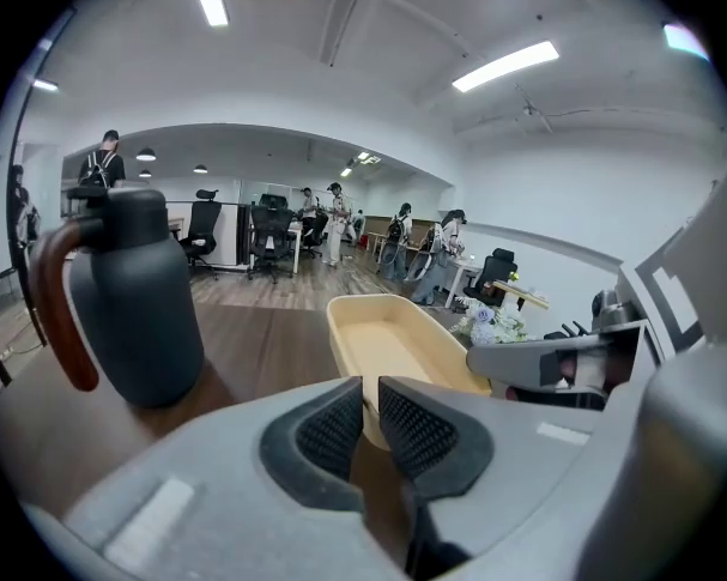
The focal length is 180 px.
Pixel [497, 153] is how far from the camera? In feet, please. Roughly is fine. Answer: 7 ft.
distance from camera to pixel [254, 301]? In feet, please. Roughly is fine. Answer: 6 ft.
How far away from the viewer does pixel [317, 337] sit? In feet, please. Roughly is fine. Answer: 1 ft.
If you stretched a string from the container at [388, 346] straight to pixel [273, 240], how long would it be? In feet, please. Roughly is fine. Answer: 7 ft.
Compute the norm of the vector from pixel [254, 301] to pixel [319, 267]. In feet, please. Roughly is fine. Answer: 6 ft.
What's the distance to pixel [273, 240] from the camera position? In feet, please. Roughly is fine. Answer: 7 ft.
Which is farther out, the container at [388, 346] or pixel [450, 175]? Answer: Pixel [450, 175].
